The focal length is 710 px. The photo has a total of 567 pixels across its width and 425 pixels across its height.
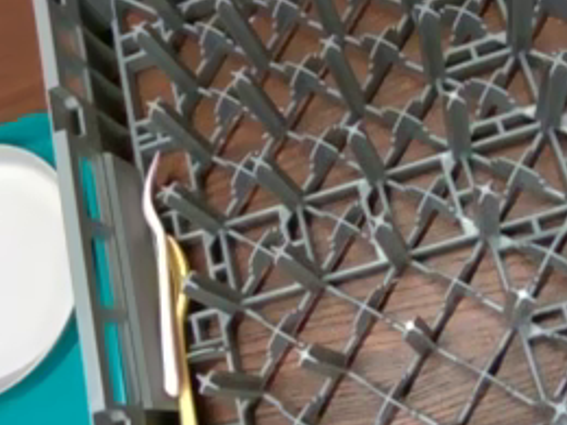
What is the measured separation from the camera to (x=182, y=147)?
460mm

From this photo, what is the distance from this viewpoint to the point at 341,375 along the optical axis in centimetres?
41.2

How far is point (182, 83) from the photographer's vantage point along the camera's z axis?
18.98 inches

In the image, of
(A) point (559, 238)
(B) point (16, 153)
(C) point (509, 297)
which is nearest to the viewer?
(C) point (509, 297)

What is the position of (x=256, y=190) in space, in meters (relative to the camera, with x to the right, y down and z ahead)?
(-0.018, -0.014, 0.462)

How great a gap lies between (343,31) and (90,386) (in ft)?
0.891

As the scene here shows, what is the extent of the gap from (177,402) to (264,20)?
0.863 feet

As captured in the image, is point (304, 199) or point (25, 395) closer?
point (304, 199)

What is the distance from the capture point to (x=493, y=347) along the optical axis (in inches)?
15.44

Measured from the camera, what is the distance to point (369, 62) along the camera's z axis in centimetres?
45.5

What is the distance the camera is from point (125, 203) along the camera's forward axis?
441 mm

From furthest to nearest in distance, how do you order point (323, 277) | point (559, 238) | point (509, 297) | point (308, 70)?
1. point (308, 70)
2. point (323, 277)
3. point (559, 238)
4. point (509, 297)

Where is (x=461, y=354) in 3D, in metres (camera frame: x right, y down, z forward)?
(0.100, 0.080, 0.397)

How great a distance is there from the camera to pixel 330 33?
18.36 inches

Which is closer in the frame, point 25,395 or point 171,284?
point 171,284

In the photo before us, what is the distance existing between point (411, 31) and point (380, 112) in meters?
0.060

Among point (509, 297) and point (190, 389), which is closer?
point (509, 297)

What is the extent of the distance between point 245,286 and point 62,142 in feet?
0.449

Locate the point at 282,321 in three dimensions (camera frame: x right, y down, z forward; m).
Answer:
(-0.001, 0.065, 0.421)

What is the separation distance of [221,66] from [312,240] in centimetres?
14.6

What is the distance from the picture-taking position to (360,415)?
0.403 m

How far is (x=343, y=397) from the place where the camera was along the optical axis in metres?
0.408

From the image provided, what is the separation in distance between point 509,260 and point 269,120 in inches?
6.70
